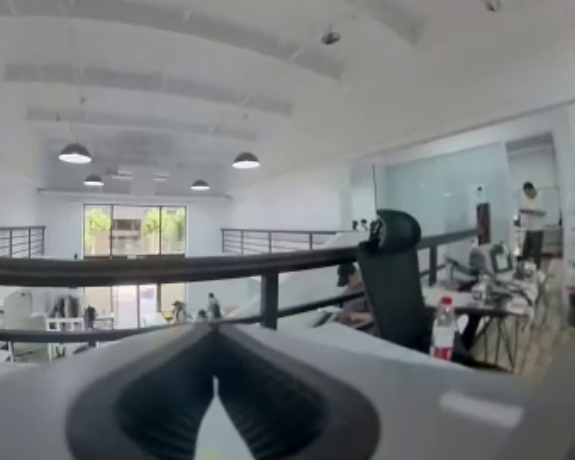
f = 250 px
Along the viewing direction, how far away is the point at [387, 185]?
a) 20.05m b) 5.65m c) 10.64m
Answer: b
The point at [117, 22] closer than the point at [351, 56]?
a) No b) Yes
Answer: b
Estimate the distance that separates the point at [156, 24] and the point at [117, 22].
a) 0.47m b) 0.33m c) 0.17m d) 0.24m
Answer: a
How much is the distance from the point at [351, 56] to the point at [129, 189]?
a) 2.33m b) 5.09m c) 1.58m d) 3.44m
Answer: b
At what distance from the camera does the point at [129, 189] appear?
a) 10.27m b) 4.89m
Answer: b
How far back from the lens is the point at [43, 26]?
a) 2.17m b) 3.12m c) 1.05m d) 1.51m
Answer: d
